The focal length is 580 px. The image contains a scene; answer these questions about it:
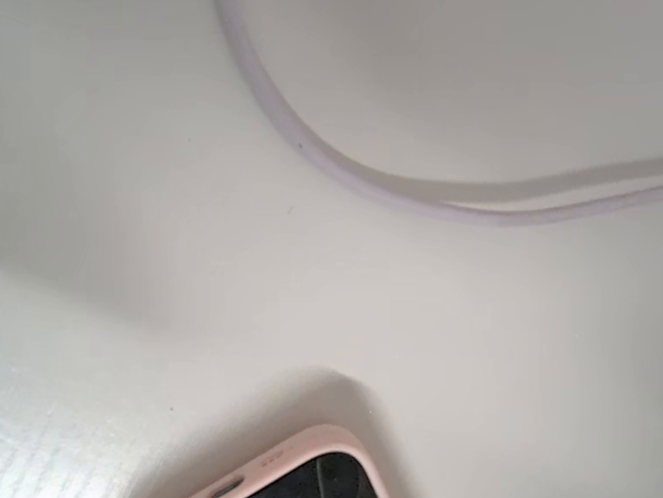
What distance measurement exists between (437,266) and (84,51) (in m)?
0.10

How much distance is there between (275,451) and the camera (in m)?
0.16

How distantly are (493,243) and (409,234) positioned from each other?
2.8 cm

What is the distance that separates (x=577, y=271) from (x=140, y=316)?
13.3 centimetres

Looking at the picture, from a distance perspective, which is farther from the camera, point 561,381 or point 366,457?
point 561,381

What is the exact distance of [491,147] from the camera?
16.8 cm

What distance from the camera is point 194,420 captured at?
15.6 centimetres

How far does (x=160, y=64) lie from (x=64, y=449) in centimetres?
9.2

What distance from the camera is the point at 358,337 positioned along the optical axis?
16.6 cm

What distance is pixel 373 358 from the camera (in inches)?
6.65

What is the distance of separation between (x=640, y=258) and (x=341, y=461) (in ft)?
0.39

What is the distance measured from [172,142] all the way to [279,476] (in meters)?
0.09

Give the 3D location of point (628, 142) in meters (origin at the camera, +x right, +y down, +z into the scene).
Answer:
(0.092, -0.030, 0.182)

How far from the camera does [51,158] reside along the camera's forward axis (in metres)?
0.14

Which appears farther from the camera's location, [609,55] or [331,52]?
[609,55]

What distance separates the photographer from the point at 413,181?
0.535 ft

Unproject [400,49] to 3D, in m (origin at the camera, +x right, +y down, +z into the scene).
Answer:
(0.018, -0.046, 0.156)

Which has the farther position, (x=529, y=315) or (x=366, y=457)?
(x=529, y=315)

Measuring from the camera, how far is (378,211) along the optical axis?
16.1 cm

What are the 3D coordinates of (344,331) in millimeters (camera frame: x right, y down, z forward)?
(4, 23, 165)

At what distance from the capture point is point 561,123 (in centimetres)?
17.4
